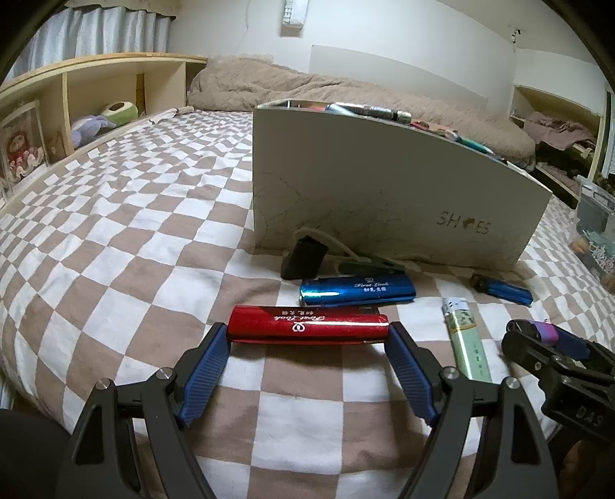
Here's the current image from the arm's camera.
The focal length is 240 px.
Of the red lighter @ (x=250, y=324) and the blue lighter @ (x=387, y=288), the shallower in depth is the red lighter.
